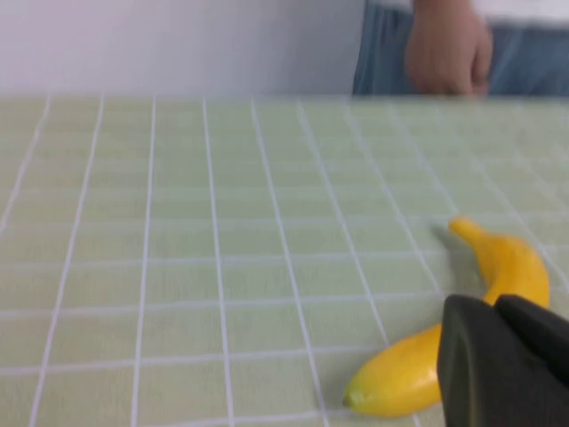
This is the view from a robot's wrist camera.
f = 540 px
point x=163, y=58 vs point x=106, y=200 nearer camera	Point x=106, y=200
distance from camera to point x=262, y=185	439 mm
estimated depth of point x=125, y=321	333 mm
